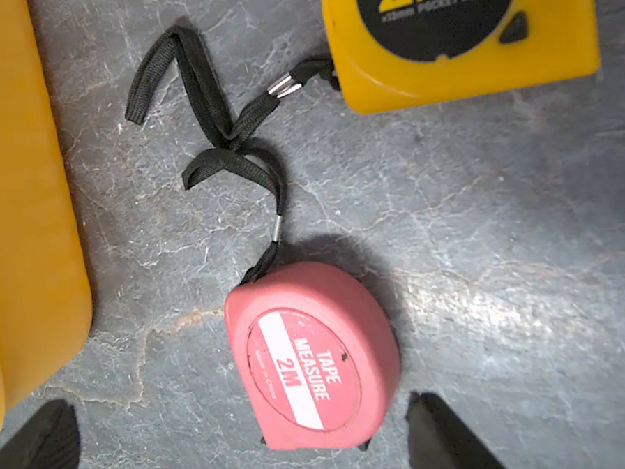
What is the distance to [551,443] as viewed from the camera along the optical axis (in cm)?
16.4

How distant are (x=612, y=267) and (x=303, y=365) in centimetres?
9.4

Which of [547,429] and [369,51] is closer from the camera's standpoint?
[369,51]

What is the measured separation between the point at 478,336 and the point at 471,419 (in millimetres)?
28

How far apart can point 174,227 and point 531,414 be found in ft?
0.468

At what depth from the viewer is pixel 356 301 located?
0.536 feet

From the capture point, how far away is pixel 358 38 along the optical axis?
0.392ft

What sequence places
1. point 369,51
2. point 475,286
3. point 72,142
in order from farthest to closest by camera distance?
point 72,142 > point 475,286 > point 369,51

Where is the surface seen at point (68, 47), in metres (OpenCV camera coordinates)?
(-0.114, -0.082, 0.197)

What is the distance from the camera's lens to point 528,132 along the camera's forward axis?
0.448ft

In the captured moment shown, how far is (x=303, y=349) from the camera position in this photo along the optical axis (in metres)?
0.167

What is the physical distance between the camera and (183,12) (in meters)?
0.167

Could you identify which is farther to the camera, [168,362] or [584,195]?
[168,362]

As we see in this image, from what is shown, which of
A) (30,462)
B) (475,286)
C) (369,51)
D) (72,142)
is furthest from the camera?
(72,142)

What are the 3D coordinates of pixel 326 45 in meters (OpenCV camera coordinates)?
(0.004, -0.058, 0.150)

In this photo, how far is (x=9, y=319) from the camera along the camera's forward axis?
185 mm

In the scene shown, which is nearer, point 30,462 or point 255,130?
point 30,462

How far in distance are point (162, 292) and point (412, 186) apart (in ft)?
0.418

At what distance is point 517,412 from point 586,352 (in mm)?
29

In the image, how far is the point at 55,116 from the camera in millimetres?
214

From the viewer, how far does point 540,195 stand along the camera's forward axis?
5.53 inches

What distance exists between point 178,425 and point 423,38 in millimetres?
209

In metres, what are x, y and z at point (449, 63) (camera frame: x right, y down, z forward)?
(0.032, -0.038, 0.114)
